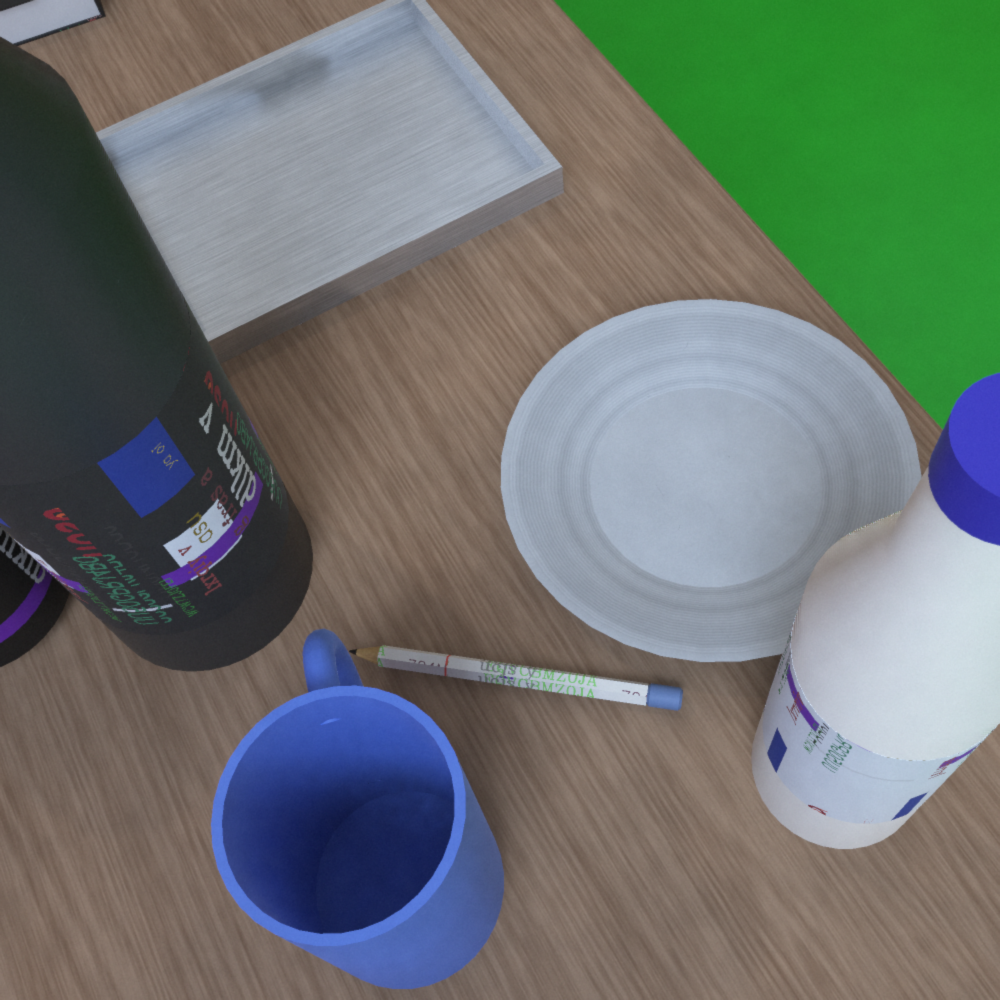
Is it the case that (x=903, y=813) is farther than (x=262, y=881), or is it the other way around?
(x=903, y=813)

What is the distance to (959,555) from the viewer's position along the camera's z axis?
0.781 ft

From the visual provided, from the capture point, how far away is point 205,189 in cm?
58.0

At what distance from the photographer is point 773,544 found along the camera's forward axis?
0.461 meters

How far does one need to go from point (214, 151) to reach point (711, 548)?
328mm

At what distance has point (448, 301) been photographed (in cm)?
53.7

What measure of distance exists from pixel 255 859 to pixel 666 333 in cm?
27.7

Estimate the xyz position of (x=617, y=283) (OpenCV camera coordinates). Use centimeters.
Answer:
(5.4, -9.9, 53.3)

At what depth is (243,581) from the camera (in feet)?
1.384

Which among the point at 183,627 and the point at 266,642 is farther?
the point at 266,642

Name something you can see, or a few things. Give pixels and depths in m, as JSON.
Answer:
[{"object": "pencil", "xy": [524, 676], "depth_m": 0.441}, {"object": "tray", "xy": [326, 171], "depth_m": 0.578}]

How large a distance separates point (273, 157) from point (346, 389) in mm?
147

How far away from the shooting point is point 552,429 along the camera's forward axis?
1.591ft

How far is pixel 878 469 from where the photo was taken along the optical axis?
1.514ft

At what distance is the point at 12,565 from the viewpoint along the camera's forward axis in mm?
435

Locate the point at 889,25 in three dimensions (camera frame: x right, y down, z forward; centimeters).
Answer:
(47.9, -58.3, 143.3)

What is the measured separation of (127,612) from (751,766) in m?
0.230

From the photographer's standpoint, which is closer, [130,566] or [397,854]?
[130,566]
